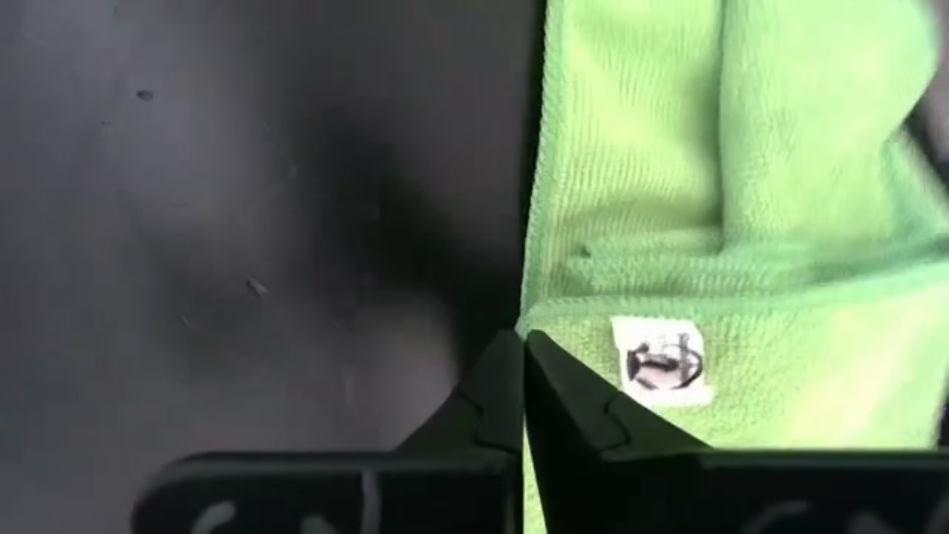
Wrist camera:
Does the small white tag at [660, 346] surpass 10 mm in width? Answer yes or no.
yes

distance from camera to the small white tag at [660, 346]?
It's roughly 122 mm from the lens.

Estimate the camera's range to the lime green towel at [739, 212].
Roughly 124 mm.

